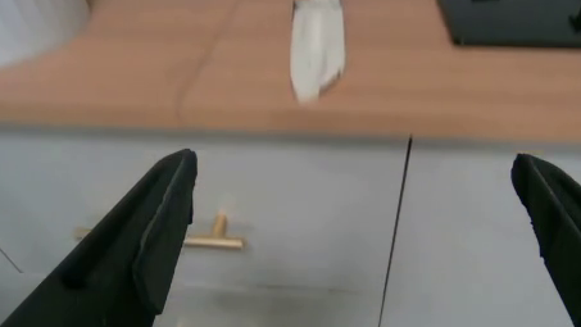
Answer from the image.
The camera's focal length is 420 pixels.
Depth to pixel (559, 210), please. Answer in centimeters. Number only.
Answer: 9
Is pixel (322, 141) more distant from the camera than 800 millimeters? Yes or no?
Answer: No.
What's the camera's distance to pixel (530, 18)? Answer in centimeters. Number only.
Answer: 33
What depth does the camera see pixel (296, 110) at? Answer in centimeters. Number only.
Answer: 28
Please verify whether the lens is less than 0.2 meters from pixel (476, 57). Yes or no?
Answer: No.
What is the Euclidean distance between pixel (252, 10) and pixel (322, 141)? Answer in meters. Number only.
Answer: 0.13
